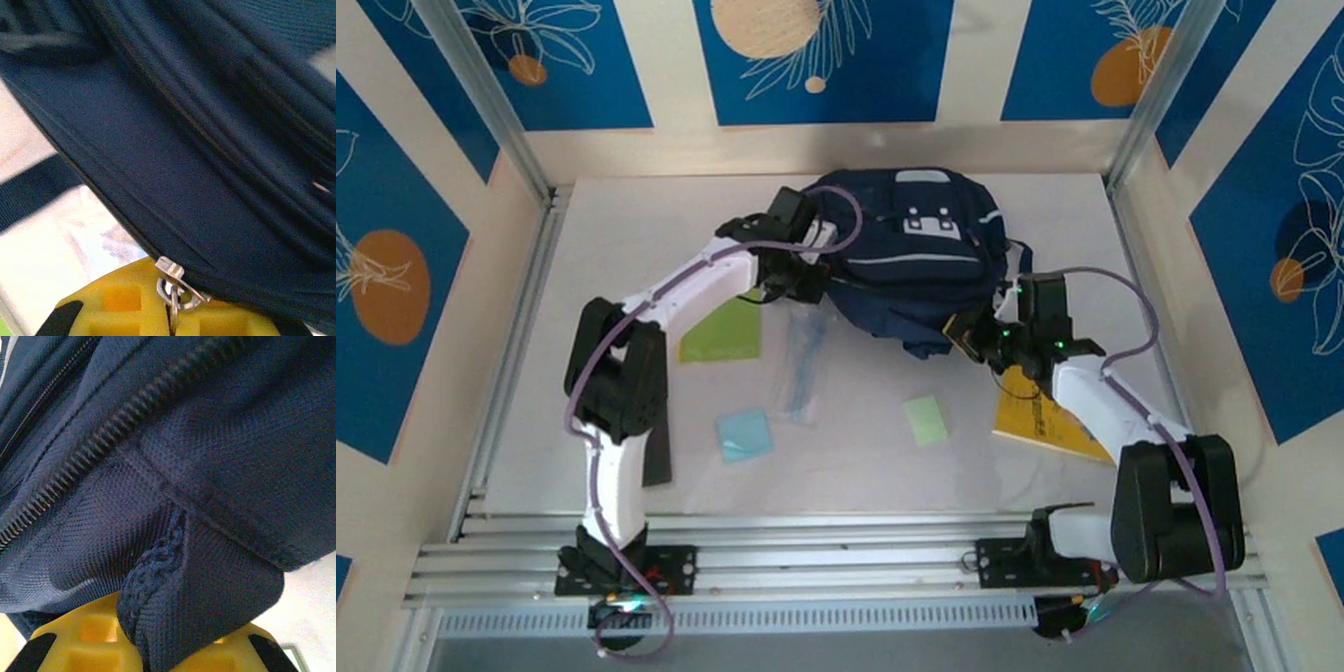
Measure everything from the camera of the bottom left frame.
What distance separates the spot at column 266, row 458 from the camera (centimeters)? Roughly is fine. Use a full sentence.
The distance between the lens and the spot at column 266, row 458 is 6cm.
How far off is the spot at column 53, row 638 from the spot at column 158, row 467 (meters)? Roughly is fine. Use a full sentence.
The Euclidean distance from the spot at column 158, row 467 to the spot at column 53, row 638 measures 0.05m.
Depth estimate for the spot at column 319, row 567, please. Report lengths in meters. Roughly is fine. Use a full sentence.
Measured from the camera, the spot at column 319, row 567 is 0.16m away.
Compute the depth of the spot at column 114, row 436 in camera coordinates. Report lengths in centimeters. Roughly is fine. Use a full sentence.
The distance from the camera to the spot at column 114, row 436 is 7cm.
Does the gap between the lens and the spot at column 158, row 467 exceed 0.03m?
Yes.
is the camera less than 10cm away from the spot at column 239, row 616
Yes.
